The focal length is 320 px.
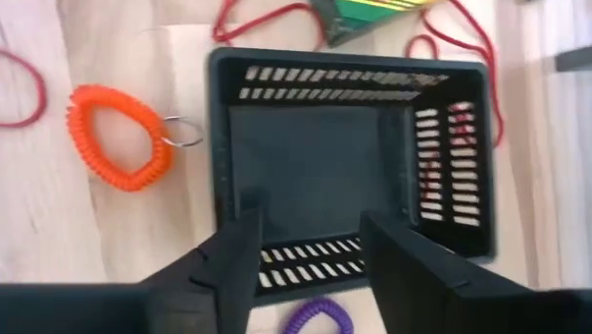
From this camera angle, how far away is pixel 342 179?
0.212 meters

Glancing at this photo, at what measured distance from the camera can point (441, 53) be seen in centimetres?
23.5

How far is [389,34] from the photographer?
0.723ft

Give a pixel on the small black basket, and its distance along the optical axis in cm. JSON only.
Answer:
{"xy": [348, 62], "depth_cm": 14.8}

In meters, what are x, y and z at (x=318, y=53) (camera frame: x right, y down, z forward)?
(0.010, -0.051, 0.144)

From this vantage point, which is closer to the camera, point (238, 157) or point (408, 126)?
point (238, 157)

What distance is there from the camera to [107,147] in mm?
167

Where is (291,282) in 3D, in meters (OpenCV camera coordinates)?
(-0.002, 0.055, 0.152)

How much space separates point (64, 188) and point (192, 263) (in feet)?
0.455

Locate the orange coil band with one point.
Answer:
[118, 136]

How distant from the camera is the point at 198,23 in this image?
0.591ft

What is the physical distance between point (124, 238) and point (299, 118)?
0.403 feet

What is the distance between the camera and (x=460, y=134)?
0.634 ft

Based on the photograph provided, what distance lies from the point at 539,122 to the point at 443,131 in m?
0.129

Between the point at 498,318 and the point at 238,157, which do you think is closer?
the point at 498,318

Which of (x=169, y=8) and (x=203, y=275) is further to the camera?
(x=169, y=8)

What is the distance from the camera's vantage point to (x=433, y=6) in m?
0.231

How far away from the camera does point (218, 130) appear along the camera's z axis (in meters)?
0.131

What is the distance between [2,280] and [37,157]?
0.064 m
